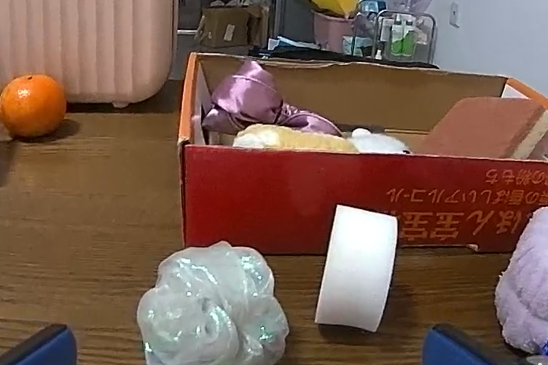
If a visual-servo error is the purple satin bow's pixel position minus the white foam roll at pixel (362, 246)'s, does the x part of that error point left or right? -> left
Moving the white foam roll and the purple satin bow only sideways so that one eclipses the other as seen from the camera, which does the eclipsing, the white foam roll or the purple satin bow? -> the white foam roll
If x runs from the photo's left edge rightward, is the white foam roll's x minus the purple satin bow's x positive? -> yes
